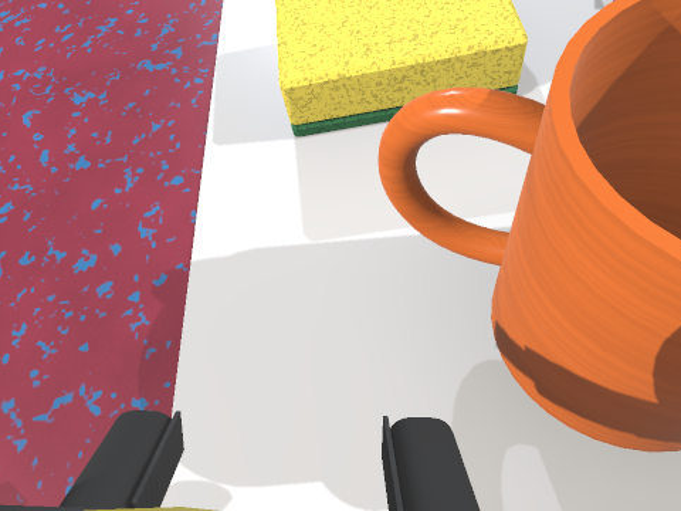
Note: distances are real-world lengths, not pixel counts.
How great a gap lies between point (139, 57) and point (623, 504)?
0.27 metres

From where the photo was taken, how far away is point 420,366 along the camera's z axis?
0.523 ft

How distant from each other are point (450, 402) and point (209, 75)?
0.18m

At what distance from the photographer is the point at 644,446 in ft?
0.45

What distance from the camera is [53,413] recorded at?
167mm

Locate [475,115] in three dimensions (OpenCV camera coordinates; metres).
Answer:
(0.028, -0.029, 0.109)

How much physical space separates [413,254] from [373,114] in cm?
6.3

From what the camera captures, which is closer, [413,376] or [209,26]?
[413,376]

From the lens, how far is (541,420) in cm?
14.8

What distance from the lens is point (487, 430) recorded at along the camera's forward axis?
148mm

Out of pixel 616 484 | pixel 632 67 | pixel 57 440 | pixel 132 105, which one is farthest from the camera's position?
pixel 132 105

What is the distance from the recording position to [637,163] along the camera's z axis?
0.15m

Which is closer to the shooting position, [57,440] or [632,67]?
[632,67]

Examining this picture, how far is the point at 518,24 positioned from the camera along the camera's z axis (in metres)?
0.19

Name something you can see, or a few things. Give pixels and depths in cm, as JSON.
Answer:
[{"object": "sponge", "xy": [389, 56], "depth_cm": 18.8}, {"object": "mug", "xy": [589, 259], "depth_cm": 9.1}]

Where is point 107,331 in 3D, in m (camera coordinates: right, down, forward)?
(-0.083, 0.027, 0.180)

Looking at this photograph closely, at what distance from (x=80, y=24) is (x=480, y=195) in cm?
24.1

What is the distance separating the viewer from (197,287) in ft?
0.60
